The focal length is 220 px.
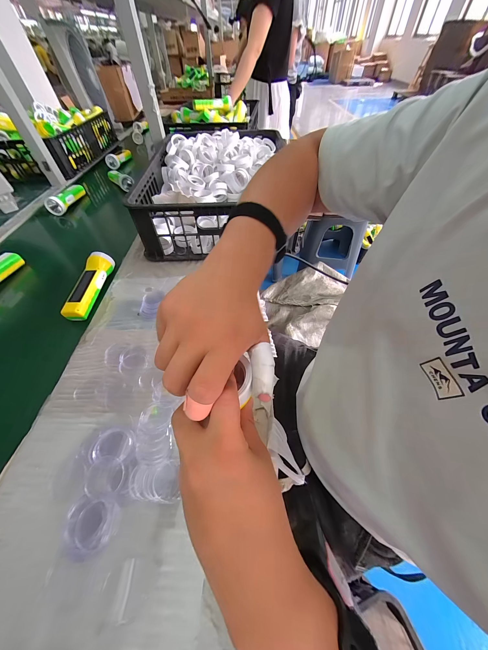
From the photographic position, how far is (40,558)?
232 millimetres

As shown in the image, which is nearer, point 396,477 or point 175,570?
point 396,477

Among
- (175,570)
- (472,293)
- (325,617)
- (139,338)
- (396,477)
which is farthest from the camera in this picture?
(139,338)

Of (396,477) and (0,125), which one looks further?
(0,125)

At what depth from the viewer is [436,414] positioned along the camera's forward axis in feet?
0.583

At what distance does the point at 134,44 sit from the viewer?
606 millimetres

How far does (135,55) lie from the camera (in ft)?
2.008

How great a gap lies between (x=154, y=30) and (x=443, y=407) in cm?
287.6

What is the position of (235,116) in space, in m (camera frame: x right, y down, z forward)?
(-0.036, -0.901, 0.955)

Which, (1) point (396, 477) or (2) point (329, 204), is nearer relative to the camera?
(1) point (396, 477)

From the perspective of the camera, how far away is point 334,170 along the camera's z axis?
25.0 centimetres

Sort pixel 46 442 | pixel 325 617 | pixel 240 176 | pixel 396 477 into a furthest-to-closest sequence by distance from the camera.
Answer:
pixel 240 176 → pixel 46 442 → pixel 396 477 → pixel 325 617

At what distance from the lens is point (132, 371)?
368 mm

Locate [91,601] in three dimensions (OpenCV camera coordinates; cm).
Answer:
(-14.9, 27.0, 21.6)

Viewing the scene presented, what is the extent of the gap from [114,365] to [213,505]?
0.312 m

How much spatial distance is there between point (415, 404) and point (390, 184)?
215 millimetres

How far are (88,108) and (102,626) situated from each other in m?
1.710

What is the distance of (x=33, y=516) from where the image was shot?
254 mm

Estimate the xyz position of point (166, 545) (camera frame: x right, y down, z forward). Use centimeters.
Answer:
(-8.4, 24.0, 24.1)

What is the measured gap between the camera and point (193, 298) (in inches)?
6.76

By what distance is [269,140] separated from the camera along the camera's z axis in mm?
774

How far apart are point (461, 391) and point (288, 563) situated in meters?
0.165

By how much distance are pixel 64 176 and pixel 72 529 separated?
1.122 meters
